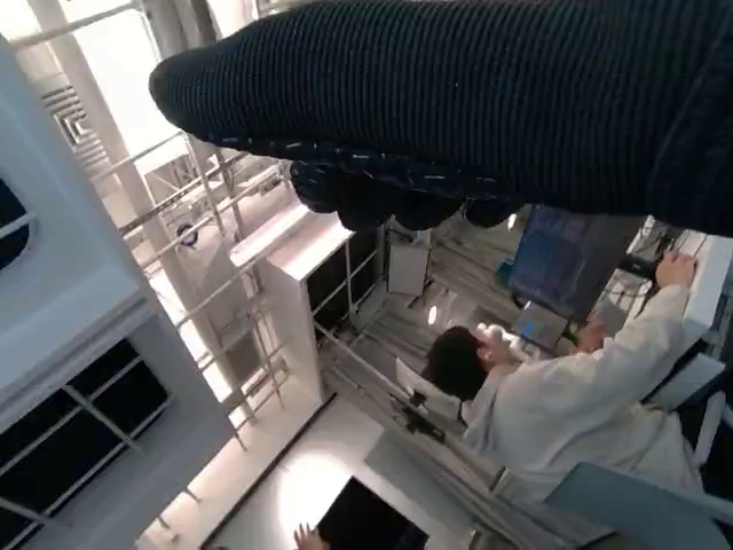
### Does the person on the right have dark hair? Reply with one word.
Yes

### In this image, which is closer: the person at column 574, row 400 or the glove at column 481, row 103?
The glove sits closer.

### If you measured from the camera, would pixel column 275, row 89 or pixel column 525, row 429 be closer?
Pixel column 275, row 89 is nearer the lens.

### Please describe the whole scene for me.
The view is tilted in a brightly lit room with white frames, bars and pale surfaces, and a large dark ribbed shape like a gloved finger crosses the top. On the right, a person with dark hair and a light-coloured top reaches an arm out toward a white surface. At the bottom, a hand is next to a black, flat rectangular object.

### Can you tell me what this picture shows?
It shows a tilted view of a bright indoor workspace, with a dark ribbed, glove-like shape across the top and a dark-haired person in a pale top below it.

